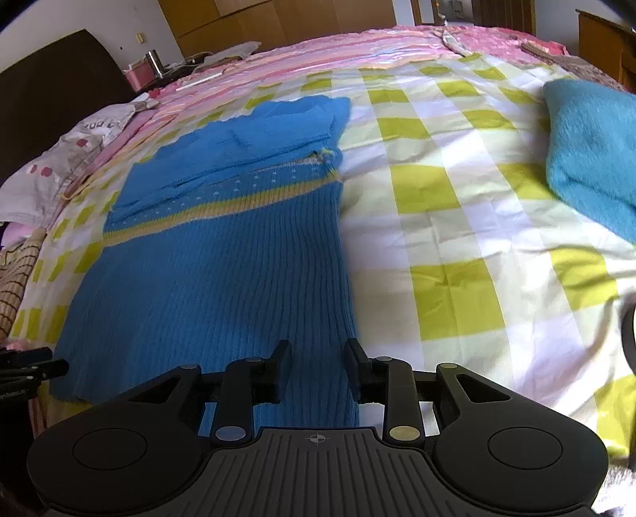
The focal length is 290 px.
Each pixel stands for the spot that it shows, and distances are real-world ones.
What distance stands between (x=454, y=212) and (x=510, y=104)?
0.877 feet

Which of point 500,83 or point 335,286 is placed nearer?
point 335,286

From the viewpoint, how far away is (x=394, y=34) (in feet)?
2.399

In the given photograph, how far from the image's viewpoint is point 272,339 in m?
0.184

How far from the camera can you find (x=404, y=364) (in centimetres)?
9.0

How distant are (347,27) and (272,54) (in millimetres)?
1256

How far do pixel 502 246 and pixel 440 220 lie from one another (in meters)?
0.055

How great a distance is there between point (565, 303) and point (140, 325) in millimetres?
326

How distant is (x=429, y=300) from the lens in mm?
181

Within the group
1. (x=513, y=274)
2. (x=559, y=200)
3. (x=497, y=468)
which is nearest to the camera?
(x=497, y=468)

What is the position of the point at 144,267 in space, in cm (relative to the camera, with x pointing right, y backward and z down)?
(-17.7, -26.5, -0.7)

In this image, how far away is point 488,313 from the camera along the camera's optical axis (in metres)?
0.163

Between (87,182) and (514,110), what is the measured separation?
90.7cm

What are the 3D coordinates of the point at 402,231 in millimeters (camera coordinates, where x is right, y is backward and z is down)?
(64, -220, -33)

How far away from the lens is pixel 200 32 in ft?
5.257

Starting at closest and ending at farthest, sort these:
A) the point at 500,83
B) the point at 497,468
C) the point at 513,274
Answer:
the point at 497,468 < the point at 513,274 < the point at 500,83

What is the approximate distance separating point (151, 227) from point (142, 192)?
77 millimetres

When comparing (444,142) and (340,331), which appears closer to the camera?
(340,331)

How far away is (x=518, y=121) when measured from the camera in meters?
0.271

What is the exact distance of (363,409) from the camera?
0.135 metres

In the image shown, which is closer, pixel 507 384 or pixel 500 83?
pixel 507 384

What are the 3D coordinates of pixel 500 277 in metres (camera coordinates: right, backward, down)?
(0.124, -0.174, 0.002)

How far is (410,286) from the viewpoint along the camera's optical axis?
0.190m
